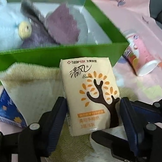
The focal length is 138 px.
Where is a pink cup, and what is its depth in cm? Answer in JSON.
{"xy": [140, 56], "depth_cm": 29.0}
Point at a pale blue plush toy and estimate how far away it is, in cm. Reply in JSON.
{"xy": [1, 27], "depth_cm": 14.5}
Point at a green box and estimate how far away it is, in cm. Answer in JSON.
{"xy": [41, 62], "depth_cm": 17.5}
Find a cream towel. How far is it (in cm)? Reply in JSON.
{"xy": [37, 85], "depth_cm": 15.7}
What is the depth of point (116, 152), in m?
0.09
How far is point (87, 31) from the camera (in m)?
0.30
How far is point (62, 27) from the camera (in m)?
0.23
